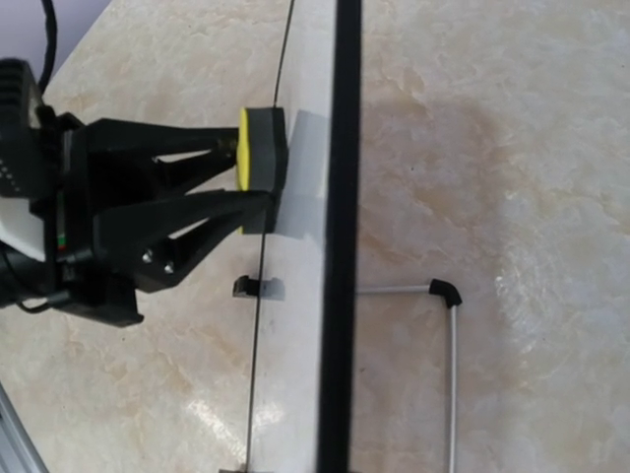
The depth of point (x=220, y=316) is 412 mm.
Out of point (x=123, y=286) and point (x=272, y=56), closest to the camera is point (x=123, y=286).
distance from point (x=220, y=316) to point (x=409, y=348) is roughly 161 mm
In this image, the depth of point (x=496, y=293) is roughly 332 mm.
